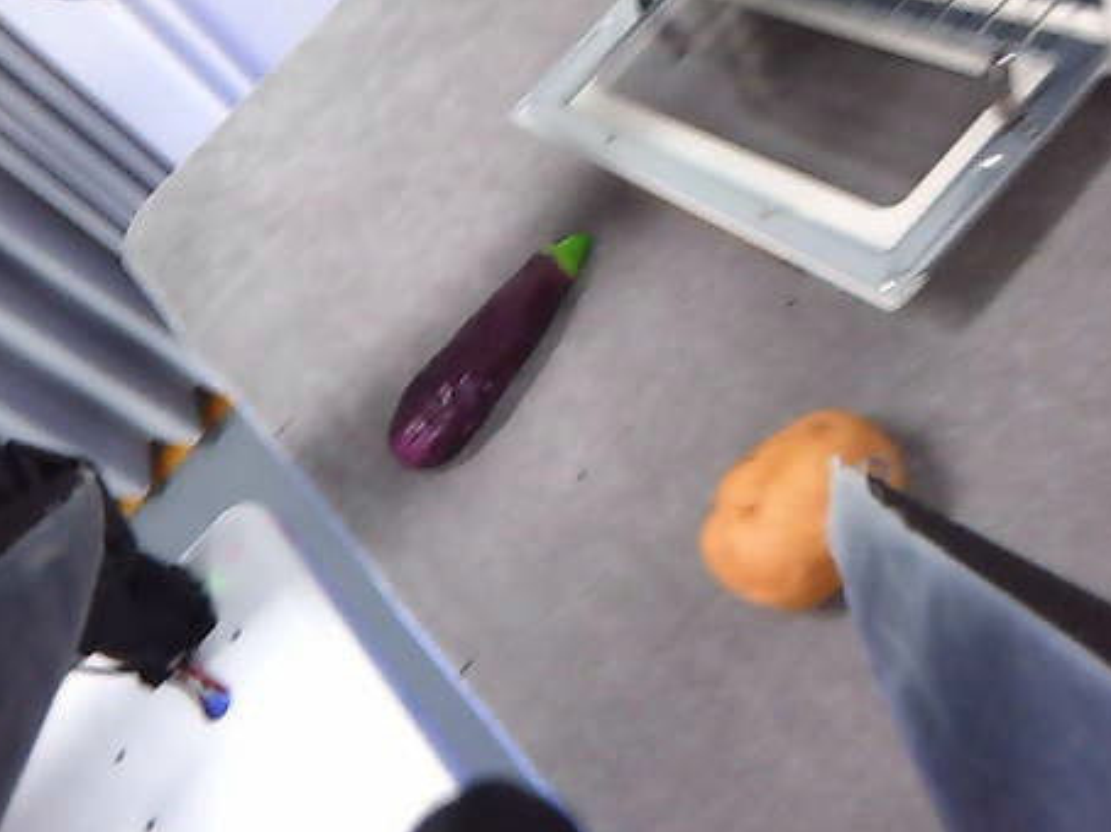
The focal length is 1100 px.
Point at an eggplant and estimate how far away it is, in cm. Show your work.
Pixel: (451, 397)
Edge pixels: (398, 459), (591, 238)
Size in pixels = sqrt((591 - 398)^2 + (459 - 238)^2) = 293 px
Physical size ≈ 17.2 cm
Depth = focal length * physical size / size in pixels = 1100 * 17.2 / 293 = 64.6 cm
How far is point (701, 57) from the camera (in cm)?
69.2
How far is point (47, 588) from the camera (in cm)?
11.3
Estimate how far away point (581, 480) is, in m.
0.569
